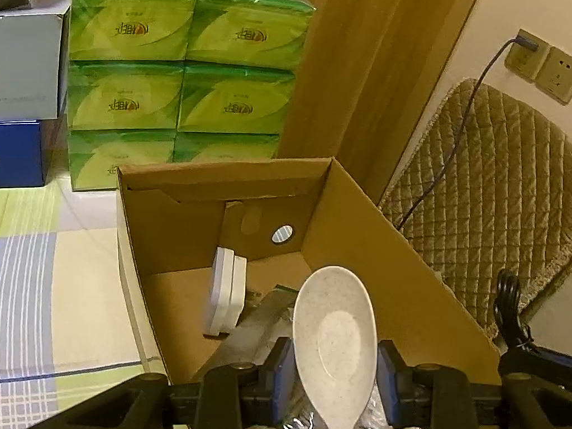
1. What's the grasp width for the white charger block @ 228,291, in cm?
Best guess: 3.0 cm.
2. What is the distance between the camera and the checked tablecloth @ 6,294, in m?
About 0.303 m.
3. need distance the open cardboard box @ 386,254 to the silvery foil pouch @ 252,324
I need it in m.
About 0.130 m apart.
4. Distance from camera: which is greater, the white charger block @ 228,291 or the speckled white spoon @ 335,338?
The white charger block, it's more distant.
